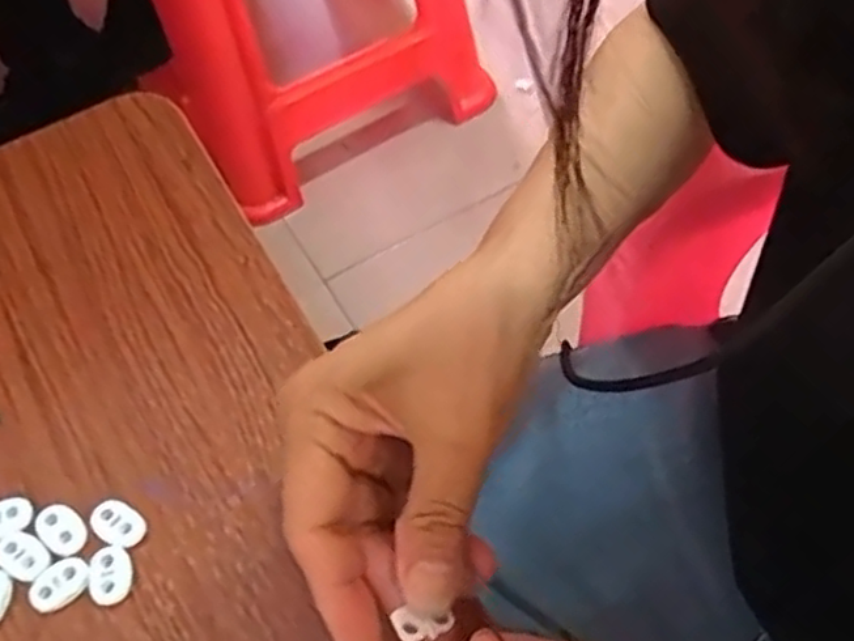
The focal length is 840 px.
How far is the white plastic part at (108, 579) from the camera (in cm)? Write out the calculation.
Edge pixels: (110, 545), (110, 606)
Actual size ≈ 2.4 cm
Apparent size = 606 - 545 = 61 px
Depth = focal length * actual size / apparent size = 840 * 2.4 / 61 = 33.0 cm
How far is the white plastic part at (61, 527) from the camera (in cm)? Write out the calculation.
Edge pixels: (41, 510), (81, 550)
Actual size ≈ 2.2 cm
Apparent size = sqrt((81 - 41)^2 + (550 - 510)^2) = 57 px
Depth = focal length * actual size / apparent size = 840 * 2.2 / 57 = 32.4 cm
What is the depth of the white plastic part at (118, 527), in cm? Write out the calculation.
Edge pixels: (94, 508), (142, 541)
Actual size ≈ 2.3 cm
Apparent size = sqrt((142 - 94)^2 + (541 - 508)^2) = 58 px
Depth = focal length * actual size / apparent size = 840 * 2.3 / 58 = 33.3 cm
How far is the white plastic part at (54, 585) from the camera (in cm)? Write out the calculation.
Edge pixels: (34, 609), (85, 561)
Actual size ≈ 2.7 cm
Apparent size = sqrt((85 - 34)^2 + (609 - 561)^2) = 70 px
Depth = focal length * actual size / apparent size = 840 * 2.7 / 70 = 32.4 cm
